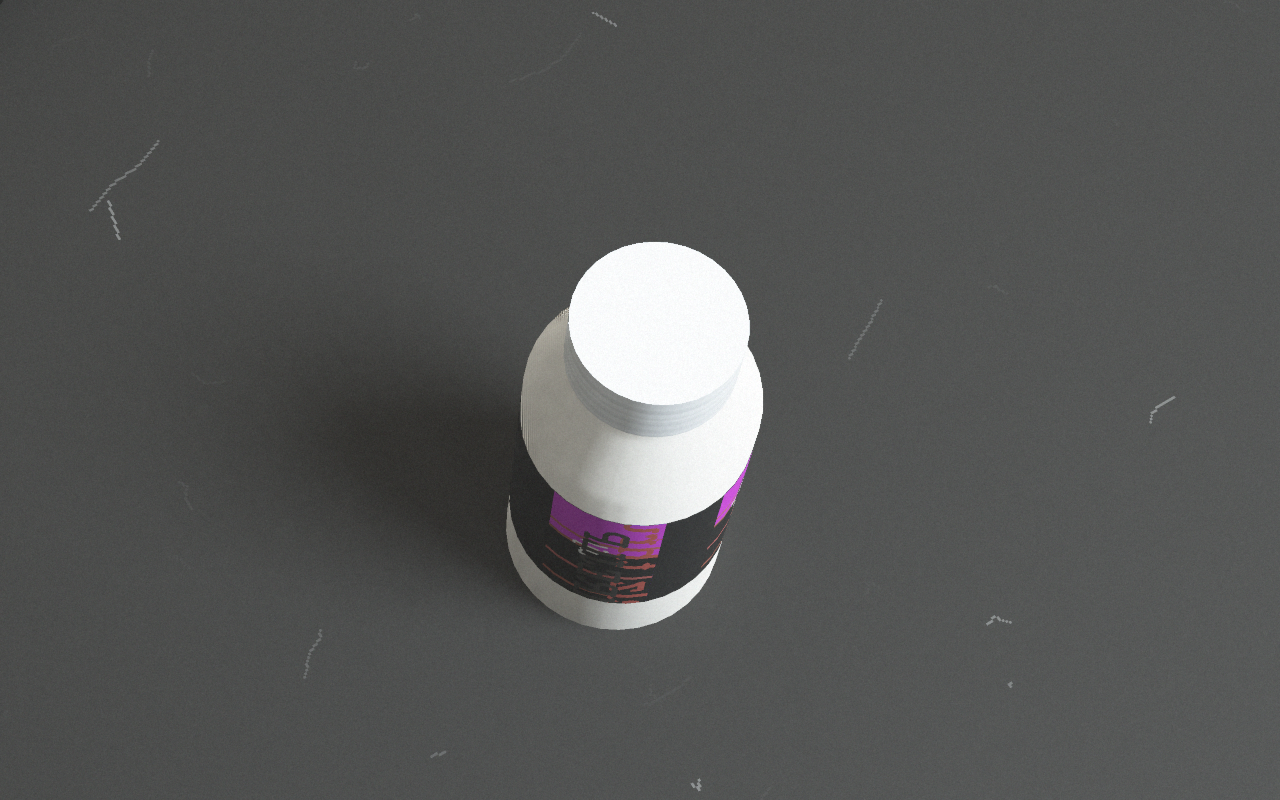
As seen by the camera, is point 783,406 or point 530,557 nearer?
point 530,557

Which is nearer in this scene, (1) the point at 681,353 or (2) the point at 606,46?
(1) the point at 681,353

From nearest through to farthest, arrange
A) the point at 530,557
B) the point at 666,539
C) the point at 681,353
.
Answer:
the point at 681,353, the point at 666,539, the point at 530,557

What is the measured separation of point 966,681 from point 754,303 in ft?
0.29

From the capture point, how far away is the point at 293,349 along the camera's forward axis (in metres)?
0.51

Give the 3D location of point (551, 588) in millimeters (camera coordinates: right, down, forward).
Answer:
(-17, 36, 486)

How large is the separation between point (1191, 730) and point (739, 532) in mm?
96

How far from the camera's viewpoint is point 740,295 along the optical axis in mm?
424

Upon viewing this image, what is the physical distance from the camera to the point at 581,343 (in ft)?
1.37

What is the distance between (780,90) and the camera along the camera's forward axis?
55.0 centimetres

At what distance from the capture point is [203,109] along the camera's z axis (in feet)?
1.75

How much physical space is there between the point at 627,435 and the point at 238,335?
0.12 m

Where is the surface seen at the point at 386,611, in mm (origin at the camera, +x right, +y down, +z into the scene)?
(-49, 41, 493)

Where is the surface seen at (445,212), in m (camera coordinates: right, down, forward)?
(-0.040, -0.039, 0.530)

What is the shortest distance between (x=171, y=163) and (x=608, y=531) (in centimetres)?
14.1

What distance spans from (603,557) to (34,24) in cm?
18.0

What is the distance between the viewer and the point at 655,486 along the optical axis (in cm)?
43.5

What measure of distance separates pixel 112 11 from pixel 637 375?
0.19 meters

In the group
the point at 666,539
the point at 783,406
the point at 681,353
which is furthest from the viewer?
the point at 783,406

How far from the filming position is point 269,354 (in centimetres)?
51.3

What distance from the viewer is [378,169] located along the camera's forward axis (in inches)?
20.98

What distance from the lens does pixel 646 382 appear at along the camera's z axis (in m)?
0.42

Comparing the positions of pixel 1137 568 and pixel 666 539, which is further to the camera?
pixel 1137 568
